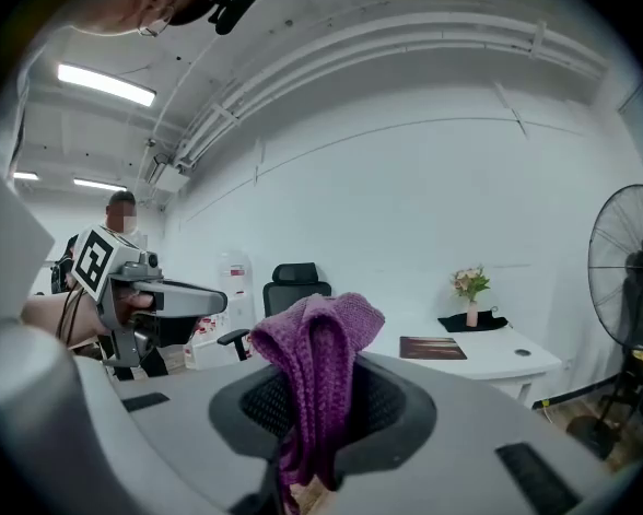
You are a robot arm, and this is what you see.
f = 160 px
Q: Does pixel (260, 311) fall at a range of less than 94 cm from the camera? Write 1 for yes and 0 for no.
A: 0
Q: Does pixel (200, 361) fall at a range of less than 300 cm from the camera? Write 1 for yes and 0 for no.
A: 1
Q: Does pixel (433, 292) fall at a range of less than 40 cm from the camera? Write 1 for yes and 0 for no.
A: 0
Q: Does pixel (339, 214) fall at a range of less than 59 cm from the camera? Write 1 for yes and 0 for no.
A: 0
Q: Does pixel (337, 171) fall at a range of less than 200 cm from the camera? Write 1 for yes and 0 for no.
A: 1
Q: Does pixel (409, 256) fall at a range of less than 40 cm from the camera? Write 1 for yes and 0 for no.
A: 0
